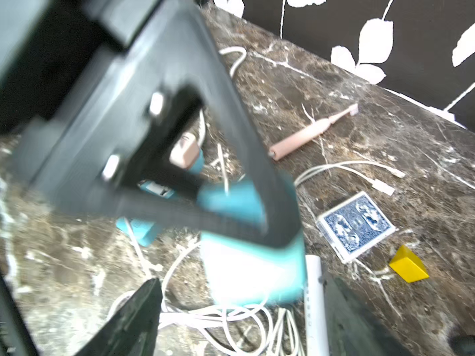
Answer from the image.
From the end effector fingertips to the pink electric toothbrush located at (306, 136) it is 352 millimetres.
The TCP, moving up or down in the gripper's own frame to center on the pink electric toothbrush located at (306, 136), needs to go 58 millimetres down.
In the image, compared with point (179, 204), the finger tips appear lower.
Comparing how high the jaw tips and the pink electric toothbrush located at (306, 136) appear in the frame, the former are lower.
